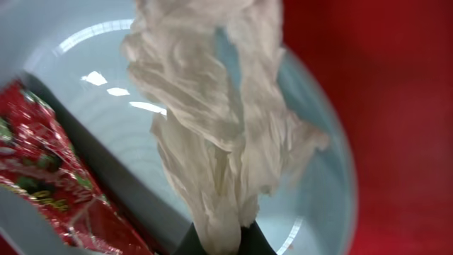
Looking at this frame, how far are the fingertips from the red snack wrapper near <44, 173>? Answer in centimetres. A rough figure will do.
10

